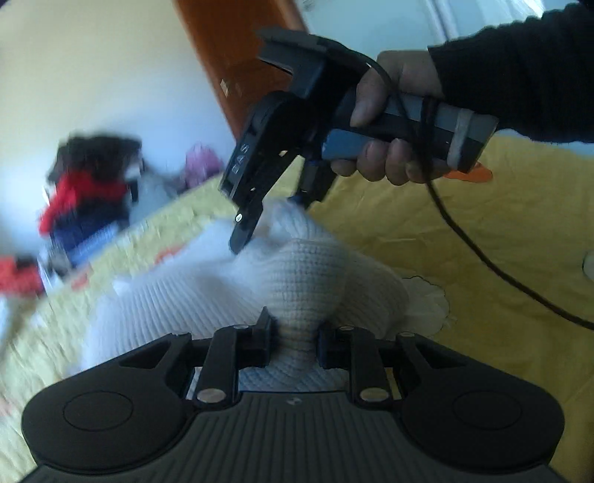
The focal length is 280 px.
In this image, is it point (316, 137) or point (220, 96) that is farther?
point (220, 96)

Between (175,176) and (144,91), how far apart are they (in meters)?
0.843

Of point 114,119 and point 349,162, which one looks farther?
point 114,119

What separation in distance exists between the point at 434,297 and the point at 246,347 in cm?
16.1

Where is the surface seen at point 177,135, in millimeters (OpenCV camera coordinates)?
(-976, -945, 2053)

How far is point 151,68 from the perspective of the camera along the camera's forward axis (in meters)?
1.732

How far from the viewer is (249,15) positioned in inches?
72.31

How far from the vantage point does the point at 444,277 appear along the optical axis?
8.10 inches

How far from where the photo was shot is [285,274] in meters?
0.124

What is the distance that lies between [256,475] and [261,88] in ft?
8.532

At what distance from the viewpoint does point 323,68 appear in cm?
14.9

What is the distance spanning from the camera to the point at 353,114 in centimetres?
16.4

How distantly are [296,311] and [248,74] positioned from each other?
2.524 metres

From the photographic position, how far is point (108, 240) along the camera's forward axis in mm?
753

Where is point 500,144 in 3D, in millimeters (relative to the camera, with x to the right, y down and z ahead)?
(357, -179, 358)

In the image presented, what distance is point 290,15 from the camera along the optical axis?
74.95 inches

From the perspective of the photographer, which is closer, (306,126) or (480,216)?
(306,126)

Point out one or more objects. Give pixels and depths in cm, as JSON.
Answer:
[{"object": "yellow bed", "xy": [507, 229], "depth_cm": 21.7}]
